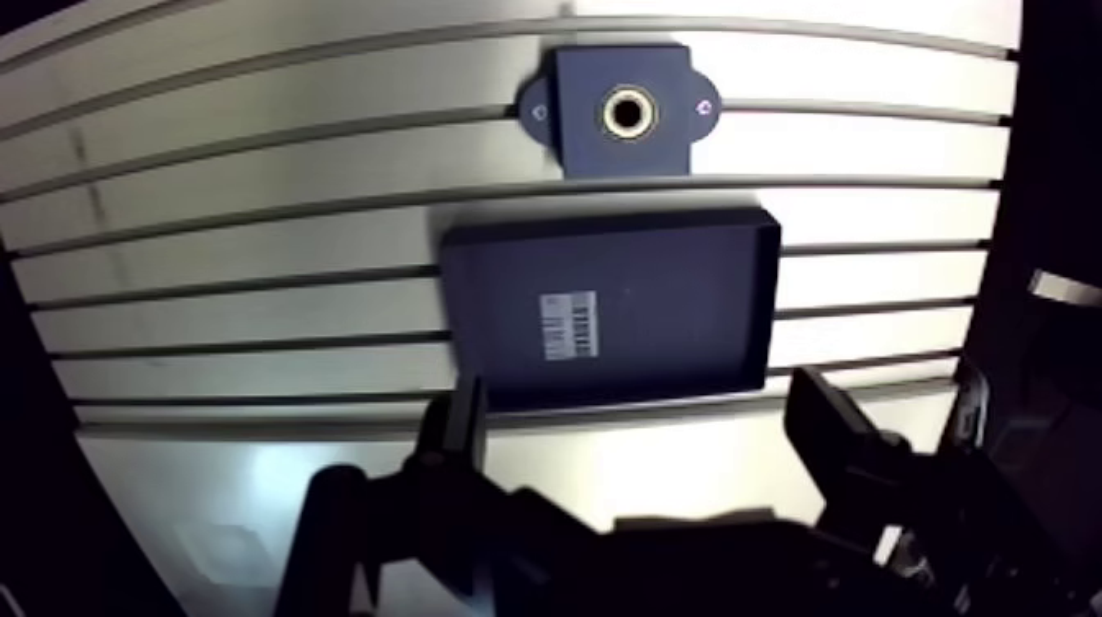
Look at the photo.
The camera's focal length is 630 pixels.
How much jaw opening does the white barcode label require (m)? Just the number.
0.04
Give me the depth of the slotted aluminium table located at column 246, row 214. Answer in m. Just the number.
0.39
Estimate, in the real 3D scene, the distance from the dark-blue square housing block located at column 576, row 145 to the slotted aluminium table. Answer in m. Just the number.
0.22
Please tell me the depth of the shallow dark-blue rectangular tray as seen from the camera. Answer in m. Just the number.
0.42
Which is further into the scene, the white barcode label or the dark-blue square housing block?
white barcode label
